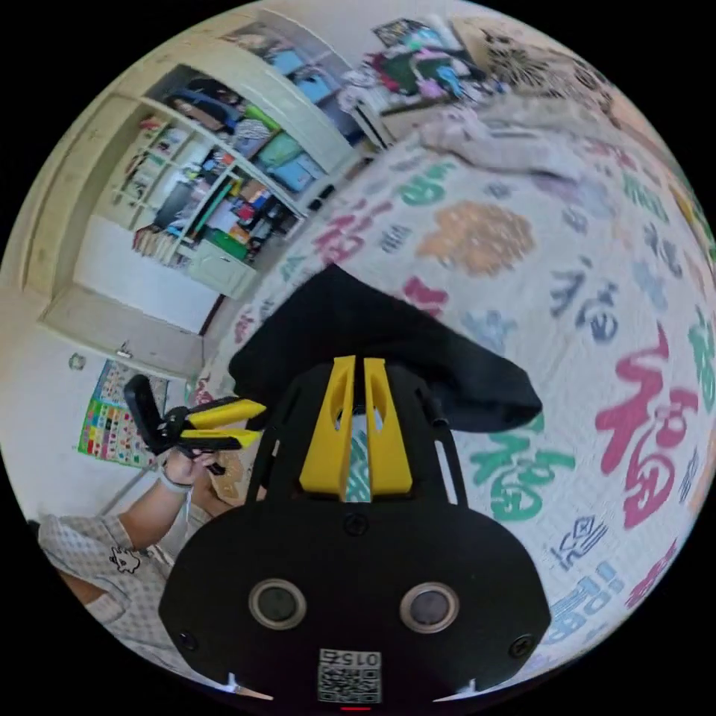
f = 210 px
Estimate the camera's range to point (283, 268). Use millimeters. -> Close to 637mm.
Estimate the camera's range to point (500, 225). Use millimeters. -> Close to 264mm.
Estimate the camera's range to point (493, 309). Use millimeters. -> Close to 244mm.
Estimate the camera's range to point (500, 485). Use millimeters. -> Close to 178mm.
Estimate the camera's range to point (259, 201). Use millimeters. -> Close to 1555mm.
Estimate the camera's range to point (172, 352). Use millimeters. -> Close to 2057mm.
